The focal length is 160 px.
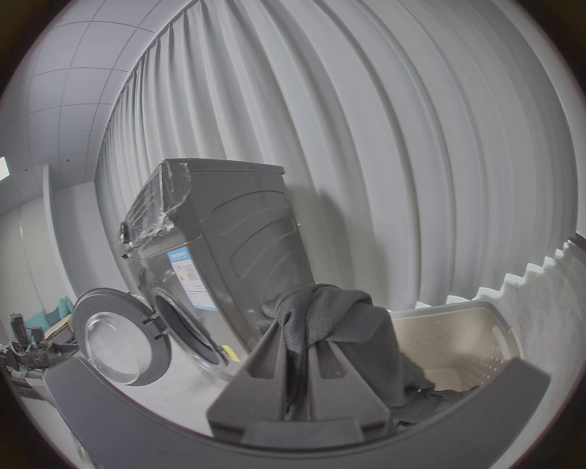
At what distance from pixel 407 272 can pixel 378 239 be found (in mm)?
201

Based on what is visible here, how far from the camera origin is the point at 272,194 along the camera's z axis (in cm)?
43.2

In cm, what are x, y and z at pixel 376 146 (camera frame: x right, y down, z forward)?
(32.1, -33.9, 52.0)

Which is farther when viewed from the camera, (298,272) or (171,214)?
(298,272)

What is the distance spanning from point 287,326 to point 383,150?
66.3 centimetres

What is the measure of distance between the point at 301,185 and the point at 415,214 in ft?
1.628

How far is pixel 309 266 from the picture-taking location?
1.859ft

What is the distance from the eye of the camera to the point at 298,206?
2.163 ft

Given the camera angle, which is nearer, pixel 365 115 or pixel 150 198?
pixel 150 198

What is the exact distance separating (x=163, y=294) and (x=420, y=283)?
100.6 centimetres

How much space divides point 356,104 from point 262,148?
44.2 cm

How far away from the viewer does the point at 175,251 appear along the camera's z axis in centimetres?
20.8

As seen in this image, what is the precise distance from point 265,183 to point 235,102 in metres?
0.619

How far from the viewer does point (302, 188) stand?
2.181 ft

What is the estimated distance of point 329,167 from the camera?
0.581 metres

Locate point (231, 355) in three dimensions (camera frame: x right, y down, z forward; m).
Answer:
(-0.129, 0.252, 0.267)

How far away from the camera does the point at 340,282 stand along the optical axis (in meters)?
0.757

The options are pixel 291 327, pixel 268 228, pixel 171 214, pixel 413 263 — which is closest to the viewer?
pixel 291 327

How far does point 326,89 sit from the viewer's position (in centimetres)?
51.4

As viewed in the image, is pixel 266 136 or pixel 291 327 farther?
pixel 266 136

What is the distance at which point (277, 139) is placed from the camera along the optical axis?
1.983 ft

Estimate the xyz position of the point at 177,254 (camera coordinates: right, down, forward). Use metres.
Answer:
(-0.176, 0.031, 0.207)

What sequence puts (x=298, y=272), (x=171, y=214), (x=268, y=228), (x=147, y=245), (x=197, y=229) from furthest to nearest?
(x=298, y=272) > (x=268, y=228) > (x=147, y=245) > (x=197, y=229) > (x=171, y=214)
